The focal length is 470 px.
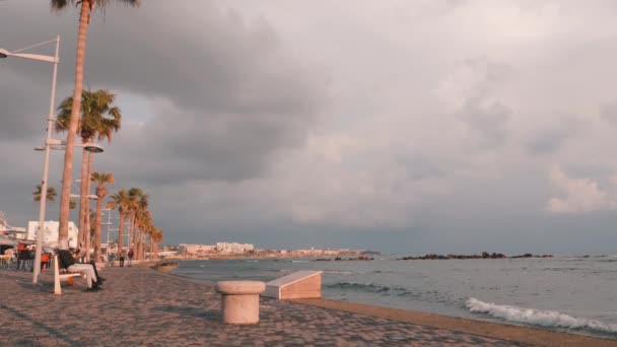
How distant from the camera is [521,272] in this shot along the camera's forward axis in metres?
58.0

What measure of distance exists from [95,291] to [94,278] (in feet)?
1.36

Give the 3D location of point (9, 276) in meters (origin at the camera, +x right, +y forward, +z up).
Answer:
(-13.85, 21.61, -4.77)

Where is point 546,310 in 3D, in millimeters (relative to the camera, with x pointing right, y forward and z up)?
(10201, 19984, -5895)

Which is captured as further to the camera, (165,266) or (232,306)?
(165,266)

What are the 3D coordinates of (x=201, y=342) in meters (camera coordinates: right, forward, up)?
(-1.52, 6.62, -2.40)

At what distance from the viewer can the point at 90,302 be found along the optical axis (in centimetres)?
1116

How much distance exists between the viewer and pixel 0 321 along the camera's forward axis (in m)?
8.19

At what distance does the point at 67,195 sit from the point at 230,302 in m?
13.1

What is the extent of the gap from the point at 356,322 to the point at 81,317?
5.23 m

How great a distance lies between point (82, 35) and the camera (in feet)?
64.5

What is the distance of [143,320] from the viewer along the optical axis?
8.66 m

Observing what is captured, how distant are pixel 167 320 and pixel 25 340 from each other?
8.49ft

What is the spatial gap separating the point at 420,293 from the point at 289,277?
54.2ft

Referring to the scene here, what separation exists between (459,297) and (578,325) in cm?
1207

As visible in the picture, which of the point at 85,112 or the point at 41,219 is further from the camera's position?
the point at 85,112

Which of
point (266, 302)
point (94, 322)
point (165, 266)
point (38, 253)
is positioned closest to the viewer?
point (94, 322)

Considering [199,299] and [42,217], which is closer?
[199,299]

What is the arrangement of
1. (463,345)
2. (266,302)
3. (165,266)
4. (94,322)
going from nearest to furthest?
(463,345)
(94,322)
(266,302)
(165,266)

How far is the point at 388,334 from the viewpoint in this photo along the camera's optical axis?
7.59 metres

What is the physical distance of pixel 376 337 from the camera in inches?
287

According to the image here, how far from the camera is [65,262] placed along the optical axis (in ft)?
44.2

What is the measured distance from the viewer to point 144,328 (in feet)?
25.4
